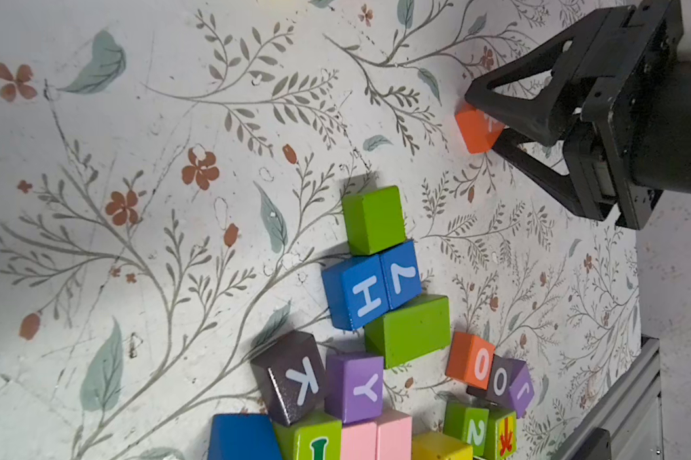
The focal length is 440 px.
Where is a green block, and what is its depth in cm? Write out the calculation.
Pixel: (407, 333)
Endpoints: (401, 307), (419, 357)
Apparent size = √((419 − 401)² + (357 − 307)²) = 53 px
True size ≈ 3.2 cm
Depth = focal length × true size / apparent size = 440 × 3.2 / 53 = 26.6 cm
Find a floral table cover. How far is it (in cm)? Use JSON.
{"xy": [44, 134], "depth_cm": 15.4}
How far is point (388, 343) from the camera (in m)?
0.243
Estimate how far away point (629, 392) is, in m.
0.510
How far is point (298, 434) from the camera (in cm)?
20.1
